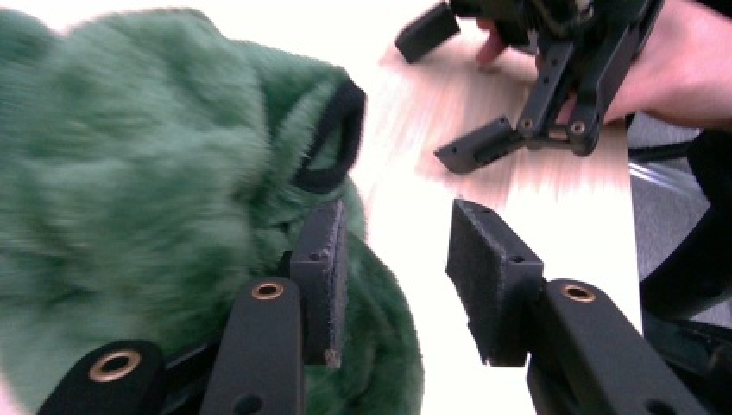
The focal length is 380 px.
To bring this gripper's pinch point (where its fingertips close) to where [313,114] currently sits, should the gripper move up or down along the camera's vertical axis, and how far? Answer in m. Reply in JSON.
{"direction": "up", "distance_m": 0.040}

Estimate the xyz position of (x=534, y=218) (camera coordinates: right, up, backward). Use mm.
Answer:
(94, -6, -209)

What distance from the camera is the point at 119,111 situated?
3.33 inches

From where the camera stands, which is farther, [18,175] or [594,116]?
[594,116]

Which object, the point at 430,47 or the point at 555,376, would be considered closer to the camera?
the point at 555,376

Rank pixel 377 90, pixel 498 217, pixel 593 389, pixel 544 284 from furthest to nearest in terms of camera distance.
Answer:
pixel 377 90
pixel 498 217
pixel 544 284
pixel 593 389

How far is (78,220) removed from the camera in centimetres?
7.9

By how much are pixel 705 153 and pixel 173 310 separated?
325 millimetres

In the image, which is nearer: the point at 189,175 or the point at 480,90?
the point at 189,175

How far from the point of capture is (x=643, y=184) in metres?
1.279

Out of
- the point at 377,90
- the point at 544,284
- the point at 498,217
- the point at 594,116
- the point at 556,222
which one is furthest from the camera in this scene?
the point at 377,90

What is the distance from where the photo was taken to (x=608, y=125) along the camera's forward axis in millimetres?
263

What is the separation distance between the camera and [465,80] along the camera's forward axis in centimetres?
26.3

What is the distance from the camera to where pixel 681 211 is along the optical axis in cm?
123.8

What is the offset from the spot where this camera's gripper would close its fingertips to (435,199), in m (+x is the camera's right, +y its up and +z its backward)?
(0.028, 0.012, -0.091)

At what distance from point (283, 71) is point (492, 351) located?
101 millimetres

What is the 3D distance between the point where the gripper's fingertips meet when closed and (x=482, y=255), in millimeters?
35

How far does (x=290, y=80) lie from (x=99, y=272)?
3.01 inches

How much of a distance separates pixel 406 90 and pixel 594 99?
0.115 meters

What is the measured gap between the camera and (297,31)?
0.846 feet

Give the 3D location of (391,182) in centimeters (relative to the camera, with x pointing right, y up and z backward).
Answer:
(1.4, 1.4, -20.5)

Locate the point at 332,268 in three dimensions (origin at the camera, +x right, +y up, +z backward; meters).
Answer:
(-0.007, -0.013, -0.079)

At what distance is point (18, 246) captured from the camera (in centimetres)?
8.1

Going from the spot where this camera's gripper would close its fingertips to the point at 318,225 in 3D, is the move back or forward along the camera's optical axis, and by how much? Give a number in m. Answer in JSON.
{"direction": "back", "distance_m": 0.024}

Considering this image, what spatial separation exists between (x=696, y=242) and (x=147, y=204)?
42.6 centimetres

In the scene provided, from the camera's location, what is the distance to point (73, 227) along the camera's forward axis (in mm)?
79

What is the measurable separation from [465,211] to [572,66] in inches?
5.24
